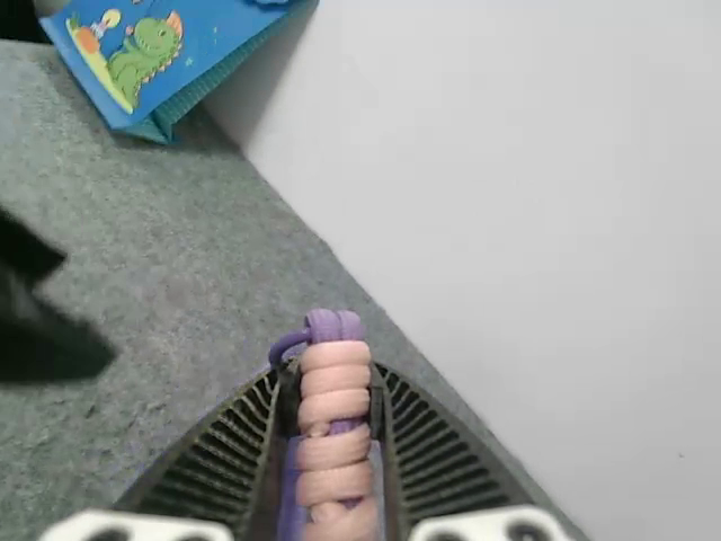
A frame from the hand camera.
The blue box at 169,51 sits 57.4cm from the camera.
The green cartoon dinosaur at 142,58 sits 57.9cm from the camera.
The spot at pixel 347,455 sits 10.8cm from the camera.
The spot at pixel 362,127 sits 56.3cm from the camera.
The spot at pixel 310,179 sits 62.0cm from the camera.
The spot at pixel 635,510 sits 49.7cm from the camera.
